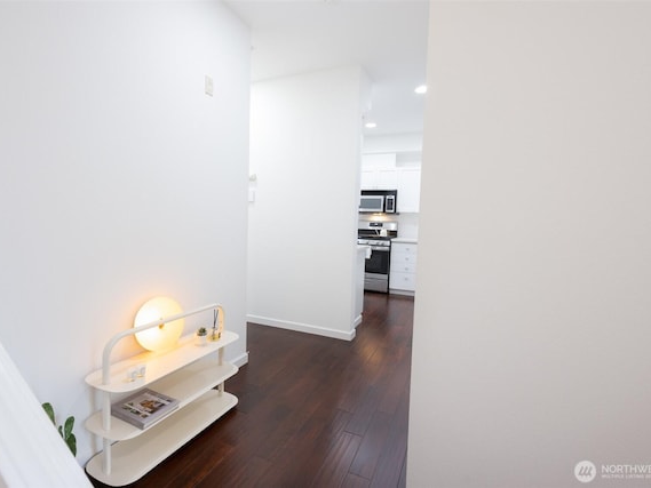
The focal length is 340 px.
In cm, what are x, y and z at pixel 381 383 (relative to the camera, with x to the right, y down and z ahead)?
(43, 108, 264)

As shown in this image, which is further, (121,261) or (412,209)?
(412,209)

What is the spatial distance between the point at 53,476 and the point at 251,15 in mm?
2927

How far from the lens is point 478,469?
1.03 meters

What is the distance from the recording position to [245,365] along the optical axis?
2848mm

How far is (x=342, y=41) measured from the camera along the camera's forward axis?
9.58 feet

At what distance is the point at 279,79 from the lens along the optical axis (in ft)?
12.1

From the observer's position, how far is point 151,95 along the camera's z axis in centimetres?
190

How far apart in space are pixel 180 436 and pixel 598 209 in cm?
208

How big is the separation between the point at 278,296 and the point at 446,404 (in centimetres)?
290

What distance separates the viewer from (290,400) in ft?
7.68

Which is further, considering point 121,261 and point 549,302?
point 121,261

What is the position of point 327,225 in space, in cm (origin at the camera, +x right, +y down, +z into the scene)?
(2, -19, 354)

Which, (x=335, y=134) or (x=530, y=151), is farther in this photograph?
(x=335, y=134)

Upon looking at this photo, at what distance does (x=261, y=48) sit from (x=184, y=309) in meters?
2.35

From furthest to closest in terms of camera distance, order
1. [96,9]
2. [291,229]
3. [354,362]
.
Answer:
[291,229]
[354,362]
[96,9]

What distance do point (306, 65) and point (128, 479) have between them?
347 cm

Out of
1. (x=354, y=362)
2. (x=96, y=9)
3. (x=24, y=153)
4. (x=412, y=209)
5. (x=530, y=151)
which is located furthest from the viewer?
(x=412, y=209)

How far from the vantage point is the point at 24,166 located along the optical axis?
135 cm

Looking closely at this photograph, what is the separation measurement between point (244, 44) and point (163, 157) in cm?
127

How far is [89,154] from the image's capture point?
1.59 m

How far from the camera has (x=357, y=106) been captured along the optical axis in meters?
3.34

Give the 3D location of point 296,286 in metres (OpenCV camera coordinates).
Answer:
(-0.32, 0.47, 3.73)
